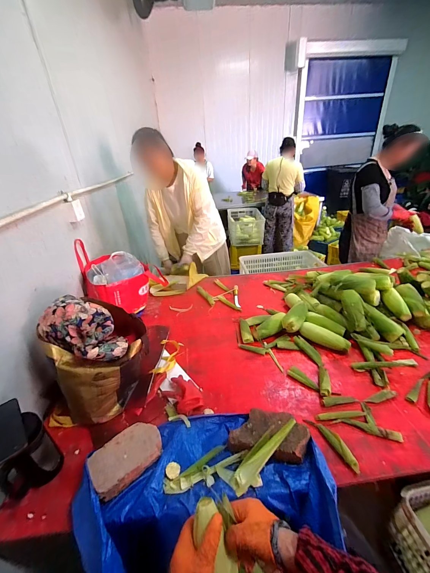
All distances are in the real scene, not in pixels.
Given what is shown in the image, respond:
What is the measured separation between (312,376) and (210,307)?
0.611m

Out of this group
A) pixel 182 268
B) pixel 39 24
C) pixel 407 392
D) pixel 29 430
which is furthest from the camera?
pixel 182 268

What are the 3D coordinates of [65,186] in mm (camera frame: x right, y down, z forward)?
(-701, -469, 1138)

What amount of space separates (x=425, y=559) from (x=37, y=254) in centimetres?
142.0

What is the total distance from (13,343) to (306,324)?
1.044 meters

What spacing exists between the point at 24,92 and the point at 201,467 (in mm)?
1371

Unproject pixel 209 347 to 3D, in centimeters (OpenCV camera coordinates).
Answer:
(-2.5, 26.1, 103.1)

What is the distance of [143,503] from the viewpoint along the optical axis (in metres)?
0.562

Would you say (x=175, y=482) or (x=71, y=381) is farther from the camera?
(x=71, y=381)

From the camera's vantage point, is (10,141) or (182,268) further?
(182,268)

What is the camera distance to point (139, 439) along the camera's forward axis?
2.154 feet

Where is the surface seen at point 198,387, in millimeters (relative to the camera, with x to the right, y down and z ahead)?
(-59, 351, 841)

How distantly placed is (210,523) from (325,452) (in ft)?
1.288

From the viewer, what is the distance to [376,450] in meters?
0.632

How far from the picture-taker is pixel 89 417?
701 millimetres

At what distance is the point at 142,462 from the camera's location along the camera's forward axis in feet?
2.002

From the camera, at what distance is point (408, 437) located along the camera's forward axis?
2.139ft

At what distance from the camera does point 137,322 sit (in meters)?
0.788

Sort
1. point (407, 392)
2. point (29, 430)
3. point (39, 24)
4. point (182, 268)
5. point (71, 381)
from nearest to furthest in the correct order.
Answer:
point (29, 430)
point (71, 381)
point (407, 392)
point (39, 24)
point (182, 268)

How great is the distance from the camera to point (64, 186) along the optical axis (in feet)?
3.701

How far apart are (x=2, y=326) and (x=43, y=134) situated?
80.8 cm

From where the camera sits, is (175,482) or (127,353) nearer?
(175,482)

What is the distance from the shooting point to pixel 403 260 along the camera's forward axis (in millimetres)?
1682
